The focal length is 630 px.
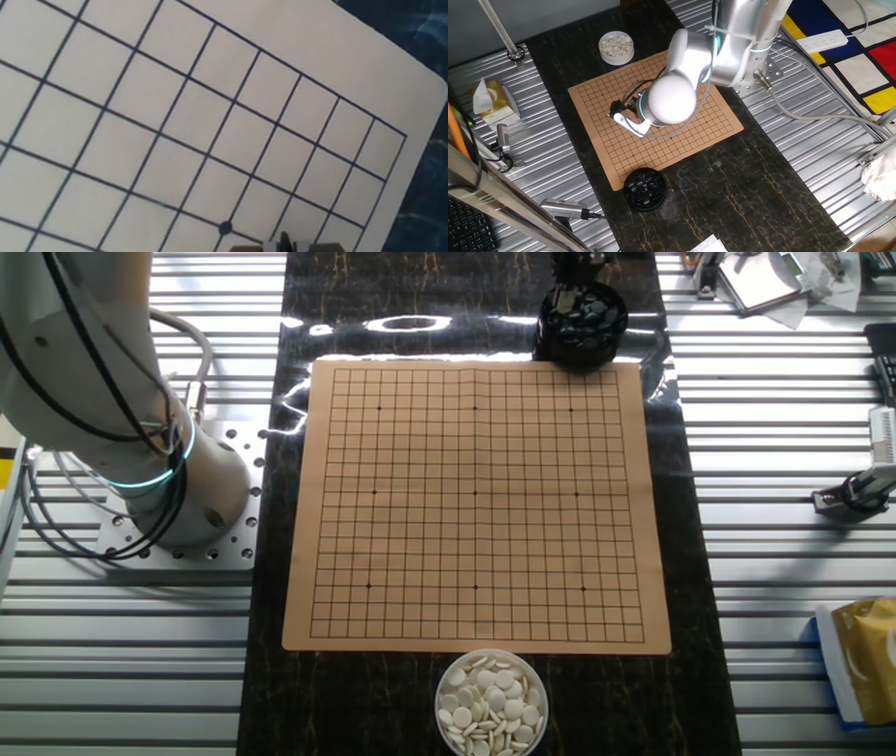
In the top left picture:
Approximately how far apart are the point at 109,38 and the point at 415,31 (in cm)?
14.3

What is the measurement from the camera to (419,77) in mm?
291

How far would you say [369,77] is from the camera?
278 mm

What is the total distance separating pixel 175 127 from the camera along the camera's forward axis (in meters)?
0.244

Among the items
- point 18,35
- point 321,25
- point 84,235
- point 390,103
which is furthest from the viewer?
point 390,103

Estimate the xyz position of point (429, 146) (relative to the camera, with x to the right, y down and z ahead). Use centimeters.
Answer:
(10.1, 1.1, 30.2)

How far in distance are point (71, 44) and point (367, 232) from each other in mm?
160

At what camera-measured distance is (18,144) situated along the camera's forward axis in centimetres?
22.2

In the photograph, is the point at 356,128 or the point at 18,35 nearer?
the point at 18,35

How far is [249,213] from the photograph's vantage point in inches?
10.46

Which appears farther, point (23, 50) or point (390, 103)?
point (390, 103)

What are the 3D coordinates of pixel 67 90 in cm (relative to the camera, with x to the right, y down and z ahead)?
(-5.4, -1.3, 22.5)

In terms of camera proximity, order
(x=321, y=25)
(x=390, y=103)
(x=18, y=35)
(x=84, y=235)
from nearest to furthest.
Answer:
(x=18, y=35) → (x=84, y=235) → (x=321, y=25) → (x=390, y=103)

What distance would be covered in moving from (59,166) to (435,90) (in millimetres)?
176

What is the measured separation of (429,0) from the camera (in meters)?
0.285

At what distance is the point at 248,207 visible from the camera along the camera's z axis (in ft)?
0.868

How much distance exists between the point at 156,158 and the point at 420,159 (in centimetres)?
13.4

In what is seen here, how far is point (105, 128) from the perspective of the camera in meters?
0.233

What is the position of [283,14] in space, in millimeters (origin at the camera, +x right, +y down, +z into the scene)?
(24, -45, 254)

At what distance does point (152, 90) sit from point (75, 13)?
39 mm

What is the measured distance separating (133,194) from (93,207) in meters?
0.015

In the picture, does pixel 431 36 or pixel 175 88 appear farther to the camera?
pixel 431 36

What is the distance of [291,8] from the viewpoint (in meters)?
0.255
